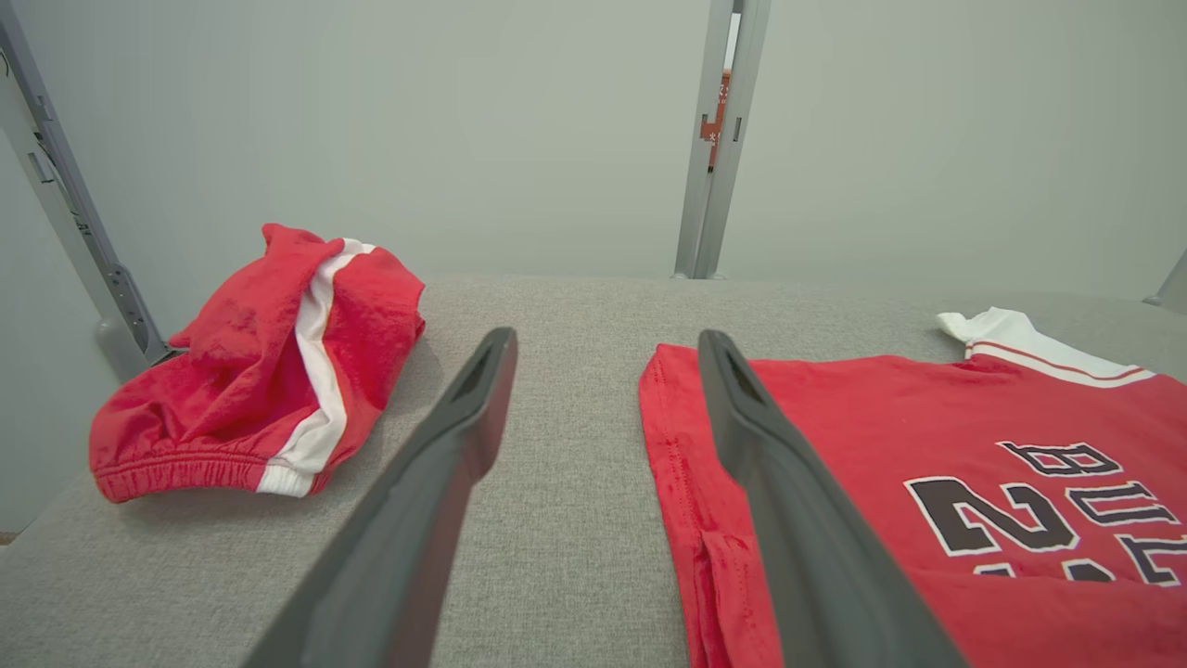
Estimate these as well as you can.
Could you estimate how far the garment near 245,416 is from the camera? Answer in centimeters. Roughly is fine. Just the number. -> 22
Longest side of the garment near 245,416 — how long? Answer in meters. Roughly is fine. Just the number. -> 0.16
